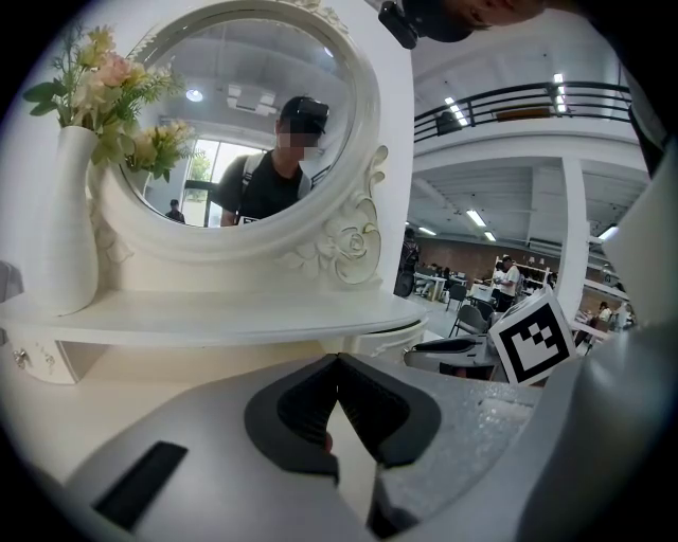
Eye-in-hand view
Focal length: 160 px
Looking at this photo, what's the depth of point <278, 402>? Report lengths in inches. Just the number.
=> 2.1
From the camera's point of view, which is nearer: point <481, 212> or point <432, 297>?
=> point <481, 212>
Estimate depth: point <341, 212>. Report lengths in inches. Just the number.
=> 11.0
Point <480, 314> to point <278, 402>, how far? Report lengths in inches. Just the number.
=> 100.2
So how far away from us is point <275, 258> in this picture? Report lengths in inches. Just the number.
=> 9.4
